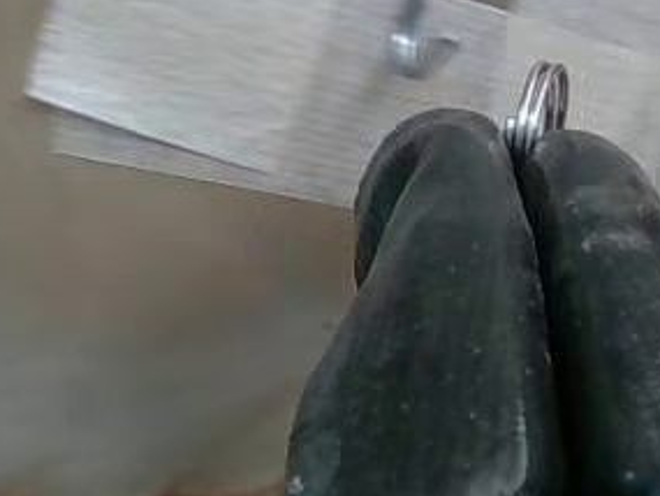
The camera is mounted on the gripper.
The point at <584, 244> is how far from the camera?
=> I'd say 69 mm.
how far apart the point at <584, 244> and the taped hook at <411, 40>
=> They're about 69 mm apart.
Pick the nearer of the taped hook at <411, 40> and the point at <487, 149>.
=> The point at <487, 149>, it seems.
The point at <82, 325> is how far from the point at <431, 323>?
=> 86 mm
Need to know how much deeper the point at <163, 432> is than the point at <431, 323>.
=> 88 mm more distance.
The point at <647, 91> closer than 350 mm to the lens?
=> Yes.
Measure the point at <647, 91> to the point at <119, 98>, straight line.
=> I get 83 mm.
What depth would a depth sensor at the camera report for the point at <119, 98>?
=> Its depth is about 123 mm.
